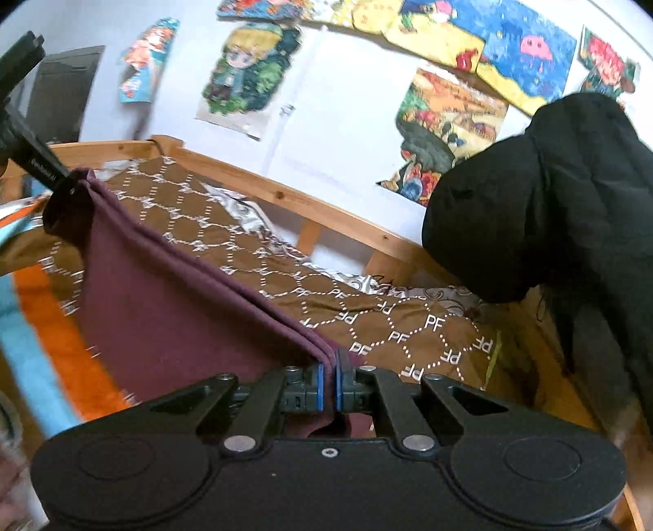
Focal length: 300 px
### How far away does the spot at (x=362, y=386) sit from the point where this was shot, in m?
0.097 m from the camera.

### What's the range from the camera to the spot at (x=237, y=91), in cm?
74.2 cm.

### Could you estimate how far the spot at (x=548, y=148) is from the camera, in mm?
Its depth is about 382 mm.

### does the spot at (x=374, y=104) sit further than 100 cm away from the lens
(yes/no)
no

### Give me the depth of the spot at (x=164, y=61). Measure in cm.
Somewhere near 72.1 cm.

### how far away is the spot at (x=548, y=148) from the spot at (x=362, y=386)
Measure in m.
Straight line: 0.523 m.

